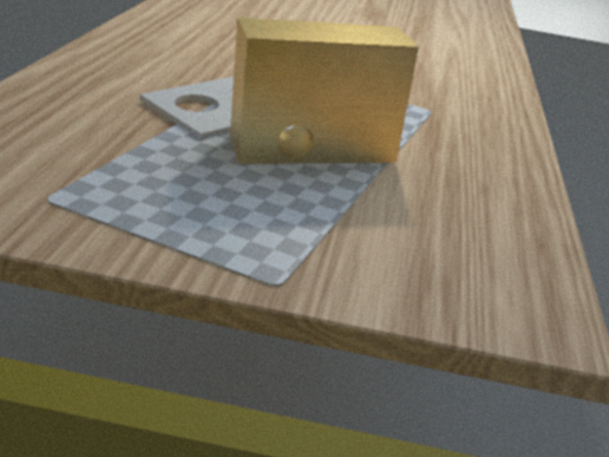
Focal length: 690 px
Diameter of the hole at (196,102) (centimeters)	5
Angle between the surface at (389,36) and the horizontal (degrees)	0
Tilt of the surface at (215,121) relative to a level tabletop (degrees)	1
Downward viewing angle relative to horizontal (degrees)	33
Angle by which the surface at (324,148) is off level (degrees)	90
